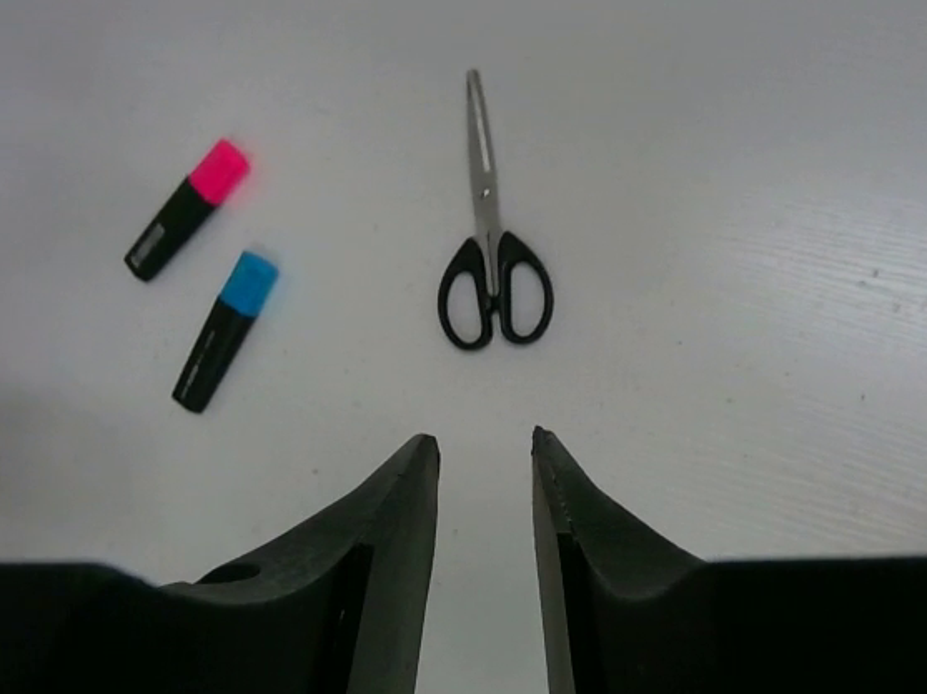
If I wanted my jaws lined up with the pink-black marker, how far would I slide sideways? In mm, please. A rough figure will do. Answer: Estimate: 166 millimetres left.
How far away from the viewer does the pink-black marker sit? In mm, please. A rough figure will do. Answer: That's 396 millimetres.
